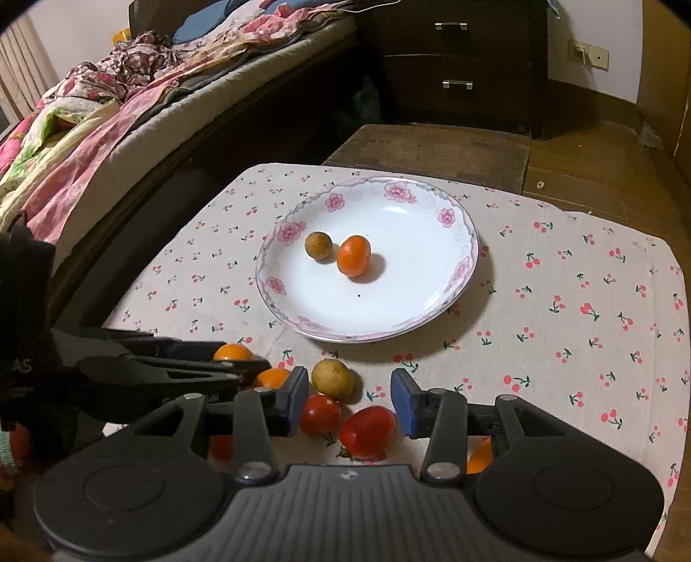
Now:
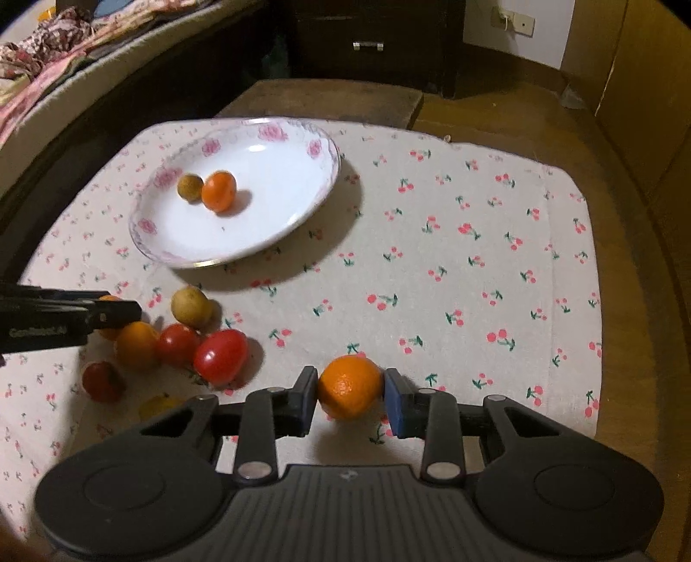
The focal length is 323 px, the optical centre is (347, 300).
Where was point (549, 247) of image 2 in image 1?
[654, 327]
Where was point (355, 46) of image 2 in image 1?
[445, 84]
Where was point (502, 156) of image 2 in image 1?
[613, 228]
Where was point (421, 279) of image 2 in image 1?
[550, 361]
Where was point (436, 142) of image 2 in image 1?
[554, 211]
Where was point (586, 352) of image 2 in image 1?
[675, 428]
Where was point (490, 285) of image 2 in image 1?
[605, 366]
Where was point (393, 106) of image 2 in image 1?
[505, 164]
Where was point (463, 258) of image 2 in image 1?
[584, 340]
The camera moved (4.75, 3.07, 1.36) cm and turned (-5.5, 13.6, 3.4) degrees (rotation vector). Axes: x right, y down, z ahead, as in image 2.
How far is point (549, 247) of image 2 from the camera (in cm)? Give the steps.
Same point in image 1: (654, 327)
Lens distortion: too large to triangulate
Estimated depth ≈ 22.1 cm
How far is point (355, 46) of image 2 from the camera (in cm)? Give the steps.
Same point in image 1: (445, 84)
Lens distortion: too large to triangulate
Estimated depth ≈ 77.0 cm
